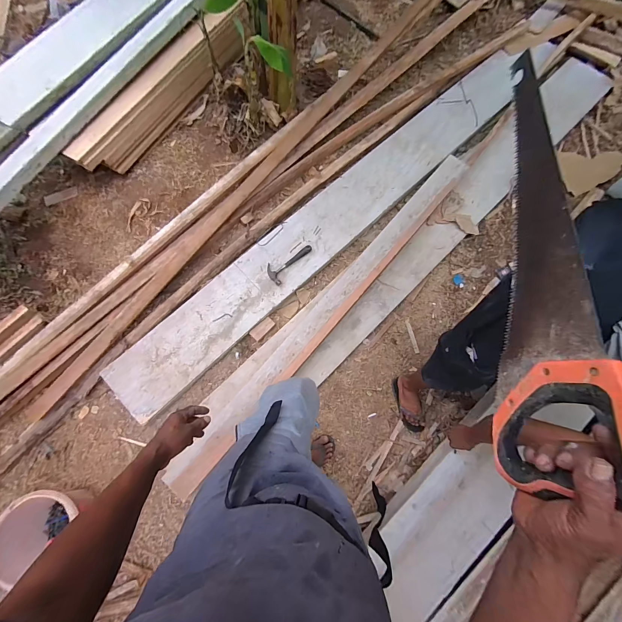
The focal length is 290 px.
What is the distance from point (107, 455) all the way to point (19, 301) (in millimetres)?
803

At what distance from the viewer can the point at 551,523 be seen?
0.256 m

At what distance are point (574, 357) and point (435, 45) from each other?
83.91 inches

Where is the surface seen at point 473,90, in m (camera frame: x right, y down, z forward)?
(0.886, -1.199, 1.583)

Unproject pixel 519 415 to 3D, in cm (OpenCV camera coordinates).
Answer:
(22.7, 11.4, 31.7)

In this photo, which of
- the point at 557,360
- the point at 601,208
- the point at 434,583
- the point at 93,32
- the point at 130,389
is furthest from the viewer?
the point at 93,32

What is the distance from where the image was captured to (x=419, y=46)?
1.676 m

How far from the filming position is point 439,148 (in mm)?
1518

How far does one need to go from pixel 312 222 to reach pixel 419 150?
2.332 feet

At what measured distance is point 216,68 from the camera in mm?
1382

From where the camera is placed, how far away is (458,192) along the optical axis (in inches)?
57.81

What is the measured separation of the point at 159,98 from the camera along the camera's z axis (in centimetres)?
146.8

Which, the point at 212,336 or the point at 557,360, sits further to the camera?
the point at 212,336

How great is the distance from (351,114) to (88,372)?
70.37 inches

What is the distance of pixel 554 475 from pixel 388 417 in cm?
103.8

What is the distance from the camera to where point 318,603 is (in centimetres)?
24.5

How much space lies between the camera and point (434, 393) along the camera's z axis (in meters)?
1.287

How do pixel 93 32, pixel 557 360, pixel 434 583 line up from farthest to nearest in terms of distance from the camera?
1. pixel 93 32
2. pixel 434 583
3. pixel 557 360

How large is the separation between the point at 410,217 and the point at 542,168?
1106 millimetres

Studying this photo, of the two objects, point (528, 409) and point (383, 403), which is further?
point (383, 403)

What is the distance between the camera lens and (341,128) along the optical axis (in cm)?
156.0

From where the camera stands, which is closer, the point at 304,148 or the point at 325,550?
the point at 325,550

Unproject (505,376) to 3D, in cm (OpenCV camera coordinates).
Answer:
(23.1, 7.8, 34.5)
